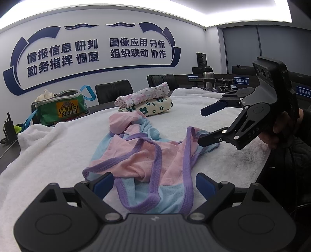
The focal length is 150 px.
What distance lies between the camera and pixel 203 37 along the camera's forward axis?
3459 millimetres

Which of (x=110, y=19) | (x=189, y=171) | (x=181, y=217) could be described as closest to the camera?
(x=181, y=217)

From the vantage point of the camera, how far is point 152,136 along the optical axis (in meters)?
0.30

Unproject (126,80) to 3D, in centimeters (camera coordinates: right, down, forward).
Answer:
(-37.8, -78.7, 177.9)

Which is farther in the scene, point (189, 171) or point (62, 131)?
point (62, 131)

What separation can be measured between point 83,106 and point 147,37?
2.84 m

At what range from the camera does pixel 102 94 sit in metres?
1.63

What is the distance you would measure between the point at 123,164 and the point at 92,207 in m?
0.12

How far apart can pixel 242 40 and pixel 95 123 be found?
4.56 meters

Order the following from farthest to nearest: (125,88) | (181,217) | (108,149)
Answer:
(125,88) → (108,149) → (181,217)

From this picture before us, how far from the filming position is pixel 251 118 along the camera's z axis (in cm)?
16.7

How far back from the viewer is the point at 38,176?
0.21 metres

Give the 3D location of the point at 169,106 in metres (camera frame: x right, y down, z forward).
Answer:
(0.050, -0.123, 0.518)

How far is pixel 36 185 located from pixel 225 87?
4.029 ft

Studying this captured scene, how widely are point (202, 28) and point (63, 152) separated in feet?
16.12

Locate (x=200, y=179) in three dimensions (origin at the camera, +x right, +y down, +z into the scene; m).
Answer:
(0.042, 0.036, 0.127)

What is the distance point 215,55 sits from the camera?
353.9cm

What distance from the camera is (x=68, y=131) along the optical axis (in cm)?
45.6

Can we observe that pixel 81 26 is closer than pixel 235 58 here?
Yes

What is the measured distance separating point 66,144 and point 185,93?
73.2 centimetres

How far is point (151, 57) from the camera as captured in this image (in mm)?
2830

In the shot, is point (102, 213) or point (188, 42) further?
point (188, 42)

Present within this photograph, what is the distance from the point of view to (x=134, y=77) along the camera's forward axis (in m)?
2.77
